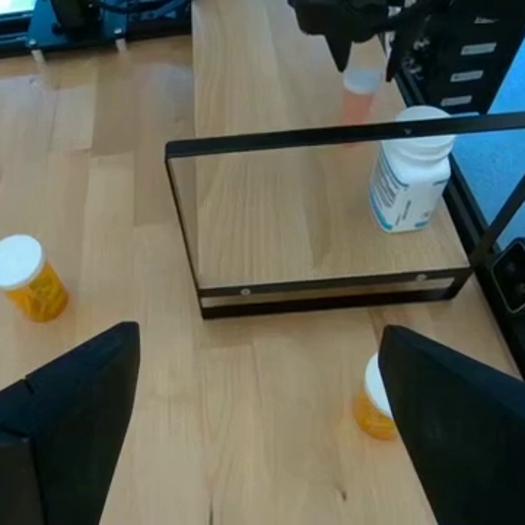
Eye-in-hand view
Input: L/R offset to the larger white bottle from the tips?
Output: Right by 11.7 cm
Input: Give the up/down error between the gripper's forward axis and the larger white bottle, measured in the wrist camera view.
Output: Up by 1.2 cm
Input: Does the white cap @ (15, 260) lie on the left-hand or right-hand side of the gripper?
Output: Left
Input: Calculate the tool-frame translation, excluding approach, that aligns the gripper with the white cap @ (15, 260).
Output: Left by 16.1 cm, down by 5.9 cm
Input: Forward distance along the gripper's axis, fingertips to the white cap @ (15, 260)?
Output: 23.1 cm
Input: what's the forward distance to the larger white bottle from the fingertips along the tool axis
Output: 21.6 cm
